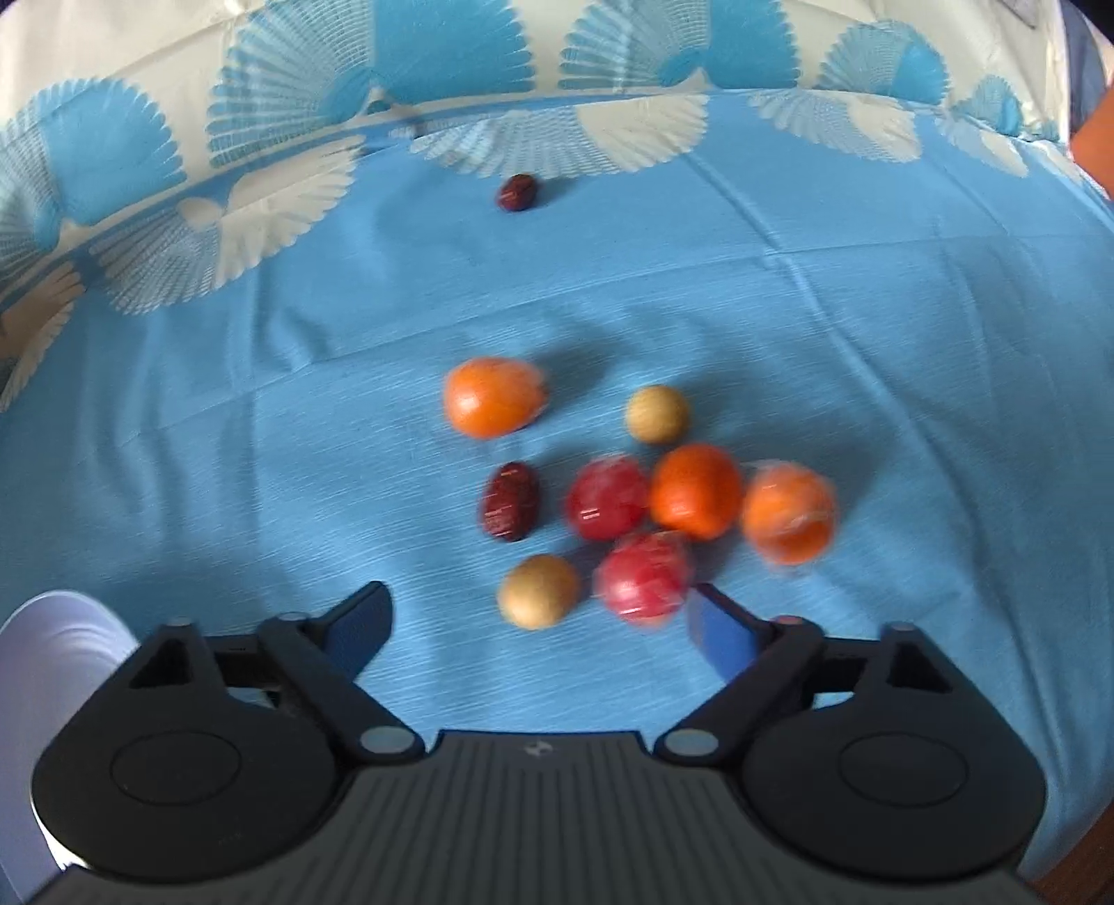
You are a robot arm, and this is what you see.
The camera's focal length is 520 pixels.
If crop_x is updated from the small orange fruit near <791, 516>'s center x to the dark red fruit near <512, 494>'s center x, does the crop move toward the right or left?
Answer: left
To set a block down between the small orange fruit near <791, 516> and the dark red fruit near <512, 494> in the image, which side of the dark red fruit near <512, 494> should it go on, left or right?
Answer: right
